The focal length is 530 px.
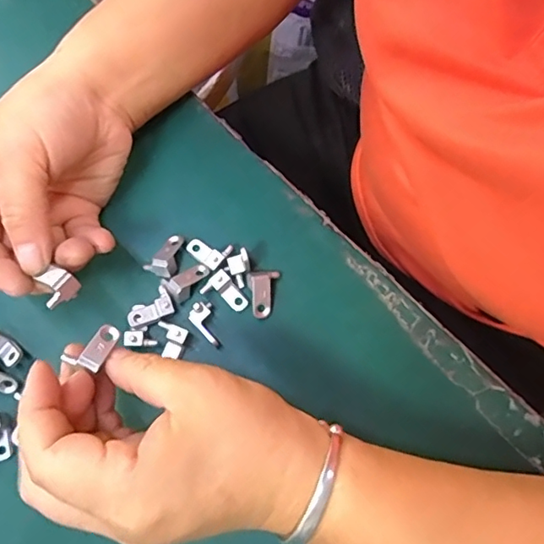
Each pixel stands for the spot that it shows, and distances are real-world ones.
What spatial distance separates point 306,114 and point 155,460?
0.308 meters

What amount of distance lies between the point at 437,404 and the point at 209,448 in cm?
13.4

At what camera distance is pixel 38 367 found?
0.694 ft

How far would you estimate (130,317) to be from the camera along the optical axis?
0.929 ft

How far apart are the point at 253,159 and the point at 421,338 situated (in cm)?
13.9

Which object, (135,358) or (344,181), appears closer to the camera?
(135,358)

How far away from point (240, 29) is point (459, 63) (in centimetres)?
13.8

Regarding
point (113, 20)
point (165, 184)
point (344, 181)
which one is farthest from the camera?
point (344, 181)

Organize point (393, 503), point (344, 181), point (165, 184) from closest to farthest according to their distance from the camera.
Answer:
point (393, 503), point (165, 184), point (344, 181)

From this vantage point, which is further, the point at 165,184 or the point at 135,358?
the point at 165,184

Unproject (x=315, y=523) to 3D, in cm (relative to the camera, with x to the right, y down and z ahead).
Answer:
(1.6, 9.5, 20.4)

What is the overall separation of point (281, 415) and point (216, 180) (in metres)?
0.152

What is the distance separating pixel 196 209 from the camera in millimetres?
305

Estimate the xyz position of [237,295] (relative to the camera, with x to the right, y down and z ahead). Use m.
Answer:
(-0.019, 0.012, 0.288)

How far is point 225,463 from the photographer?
0.193 metres

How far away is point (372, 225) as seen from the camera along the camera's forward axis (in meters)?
0.391

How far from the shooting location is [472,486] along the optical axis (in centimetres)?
22.2

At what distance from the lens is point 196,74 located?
12.01 inches

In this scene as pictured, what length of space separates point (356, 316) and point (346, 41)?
0.232 meters

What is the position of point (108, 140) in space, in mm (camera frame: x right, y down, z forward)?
(-85, -68, 272)

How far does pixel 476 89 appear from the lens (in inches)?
8.93

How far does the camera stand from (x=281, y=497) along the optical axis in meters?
0.201

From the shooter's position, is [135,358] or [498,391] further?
[498,391]
